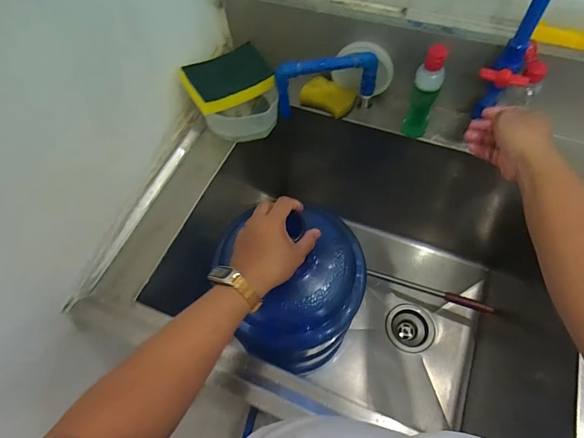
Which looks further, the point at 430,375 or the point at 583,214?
the point at 430,375

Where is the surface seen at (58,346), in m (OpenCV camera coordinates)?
(-0.342, 0.187, 0.518)

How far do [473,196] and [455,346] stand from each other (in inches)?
15.05

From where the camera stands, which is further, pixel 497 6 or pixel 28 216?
pixel 497 6

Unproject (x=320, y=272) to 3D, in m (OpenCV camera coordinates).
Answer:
(0.043, 0.082, 0.539)

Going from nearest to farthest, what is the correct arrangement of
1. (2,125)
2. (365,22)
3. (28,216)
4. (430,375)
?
(2,125) < (28,216) < (365,22) < (430,375)

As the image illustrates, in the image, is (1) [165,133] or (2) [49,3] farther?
(1) [165,133]

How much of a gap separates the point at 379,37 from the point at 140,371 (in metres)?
0.60

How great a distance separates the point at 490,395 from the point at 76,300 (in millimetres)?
800

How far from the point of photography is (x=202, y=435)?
956 millimetres

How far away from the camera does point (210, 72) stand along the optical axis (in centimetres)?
60.6

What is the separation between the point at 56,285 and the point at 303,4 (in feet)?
2.00

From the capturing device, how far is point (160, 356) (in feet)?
1.05

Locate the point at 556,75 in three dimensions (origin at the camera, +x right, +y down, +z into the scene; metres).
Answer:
(0.519, -0.283, 0.694)

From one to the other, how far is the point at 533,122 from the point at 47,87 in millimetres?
585

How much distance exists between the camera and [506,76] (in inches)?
19.91

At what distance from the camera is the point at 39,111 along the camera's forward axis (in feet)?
1.40

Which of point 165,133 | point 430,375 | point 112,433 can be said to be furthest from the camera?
point 430,375

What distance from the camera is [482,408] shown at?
724 millimetres

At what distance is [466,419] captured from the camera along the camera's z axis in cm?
74.2

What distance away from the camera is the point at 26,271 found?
437 mm

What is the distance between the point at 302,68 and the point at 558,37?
0.40 metres

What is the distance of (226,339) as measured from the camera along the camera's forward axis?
36.7 centimetres
